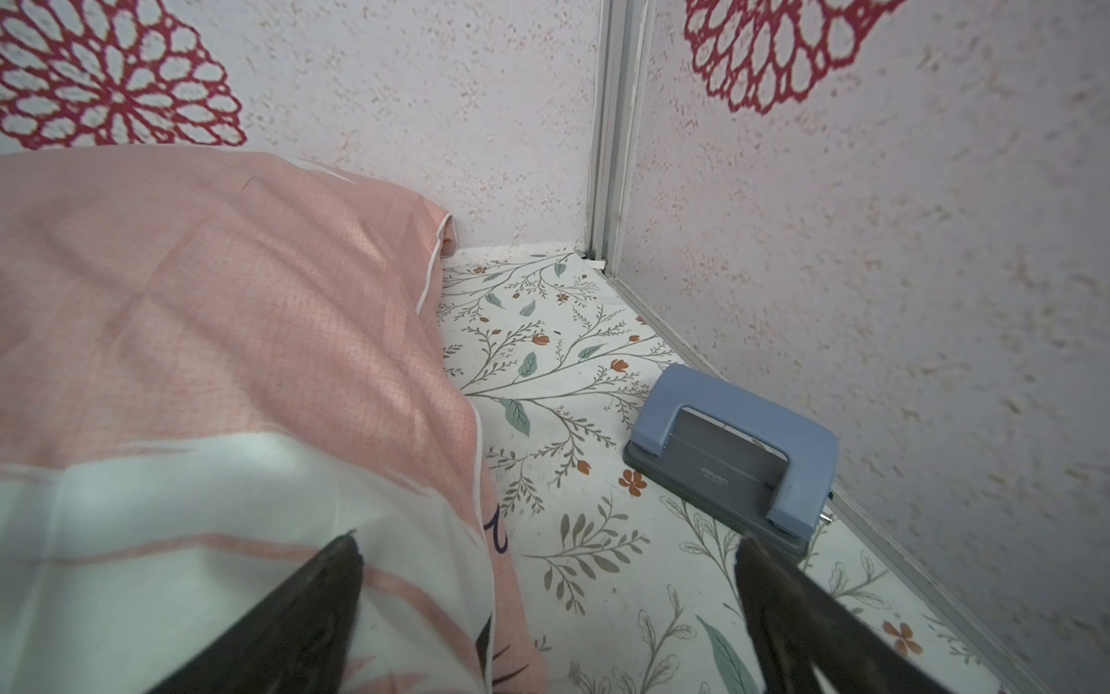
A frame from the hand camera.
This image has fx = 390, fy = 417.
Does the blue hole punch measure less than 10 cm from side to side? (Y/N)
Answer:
Y
